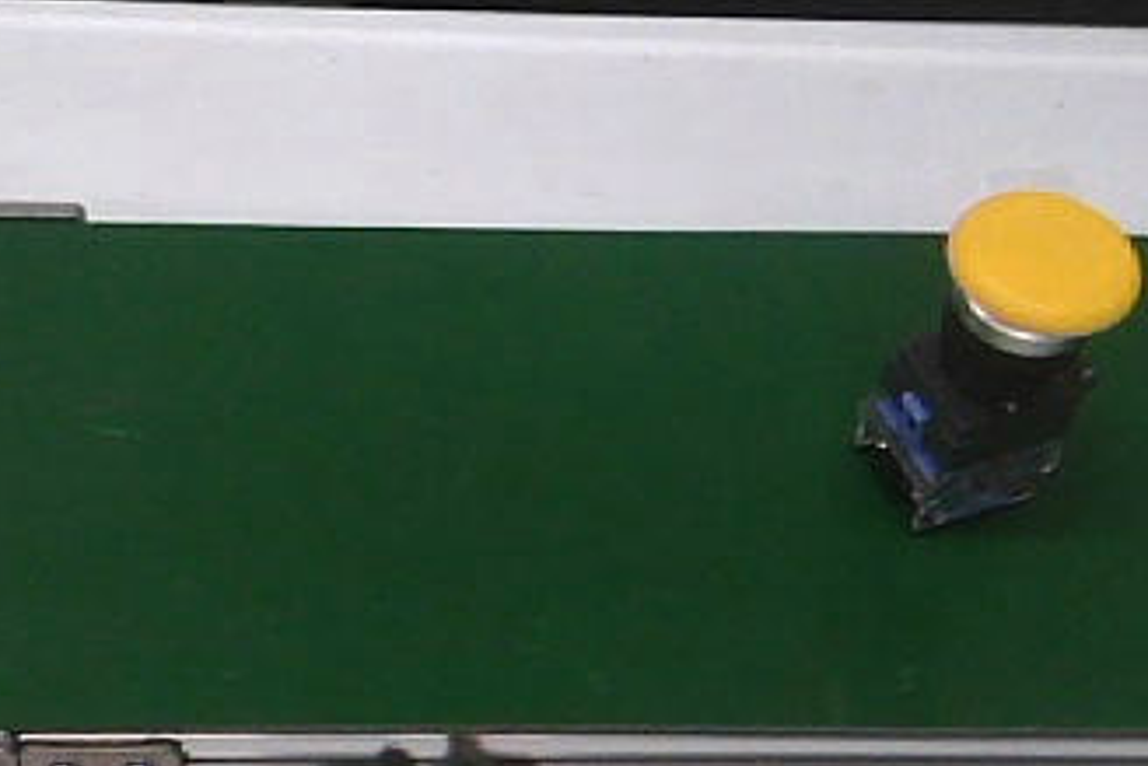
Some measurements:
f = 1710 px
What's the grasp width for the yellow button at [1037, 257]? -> 0.037 m
